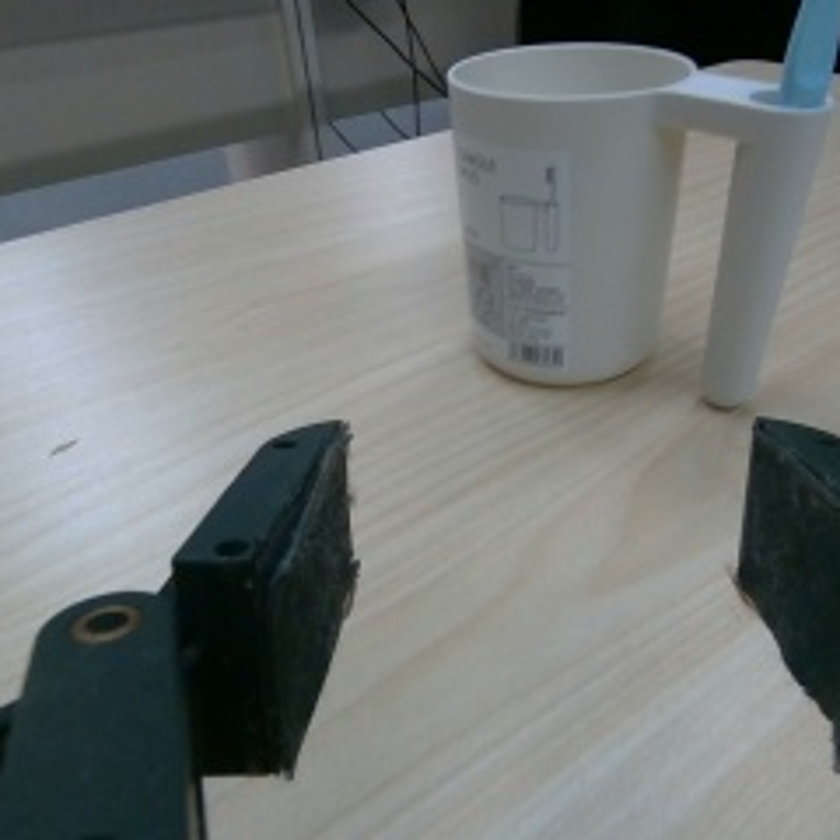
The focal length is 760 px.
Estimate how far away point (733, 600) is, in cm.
19.1
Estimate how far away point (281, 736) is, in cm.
7.4
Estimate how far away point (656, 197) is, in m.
0.226
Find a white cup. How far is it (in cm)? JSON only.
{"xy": [575, 113], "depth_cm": 20.5}
